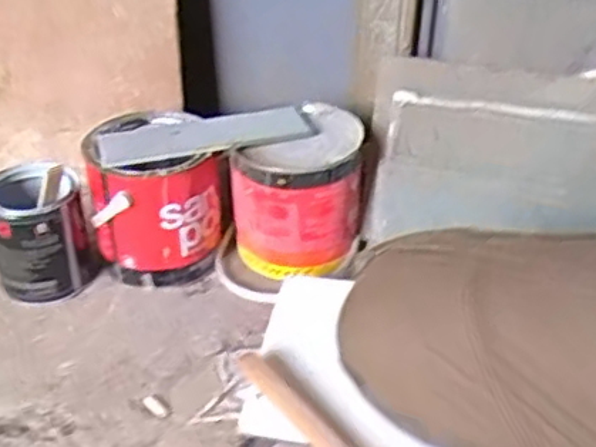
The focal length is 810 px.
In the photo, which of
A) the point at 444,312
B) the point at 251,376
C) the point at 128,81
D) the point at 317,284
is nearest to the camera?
the point at 444,312

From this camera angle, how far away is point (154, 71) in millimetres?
1054

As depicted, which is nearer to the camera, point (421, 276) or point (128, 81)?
point (421, 276)

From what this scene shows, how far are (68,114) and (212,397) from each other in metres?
0.453

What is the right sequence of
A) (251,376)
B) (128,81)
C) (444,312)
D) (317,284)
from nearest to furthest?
(444,312)
(251,376)
(317,284)
(128,81)

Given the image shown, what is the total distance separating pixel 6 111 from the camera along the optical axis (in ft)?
3.515

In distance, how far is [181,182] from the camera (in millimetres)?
880

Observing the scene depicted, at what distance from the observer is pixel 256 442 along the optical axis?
73.8cm

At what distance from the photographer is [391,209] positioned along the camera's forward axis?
0.940 m

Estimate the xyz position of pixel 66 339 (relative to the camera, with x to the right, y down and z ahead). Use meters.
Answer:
(-0.252, 0.126, 0.873)

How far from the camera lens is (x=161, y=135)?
91.9cm

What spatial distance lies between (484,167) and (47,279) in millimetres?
515

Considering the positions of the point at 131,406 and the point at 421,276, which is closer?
the point at 421,276

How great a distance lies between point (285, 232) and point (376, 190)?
11.7cm

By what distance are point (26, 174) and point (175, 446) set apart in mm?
374

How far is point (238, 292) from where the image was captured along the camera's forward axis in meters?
0.941

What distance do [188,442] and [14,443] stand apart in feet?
0.531

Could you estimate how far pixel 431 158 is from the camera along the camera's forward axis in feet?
3.116

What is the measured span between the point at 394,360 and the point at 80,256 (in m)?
0.519

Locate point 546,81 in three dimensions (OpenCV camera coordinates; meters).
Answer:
(0.289, -0.164, 0.945)

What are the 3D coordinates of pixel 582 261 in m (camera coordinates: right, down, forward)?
(0.168, 0.022, 0.481)

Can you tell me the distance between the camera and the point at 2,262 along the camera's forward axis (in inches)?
34.45
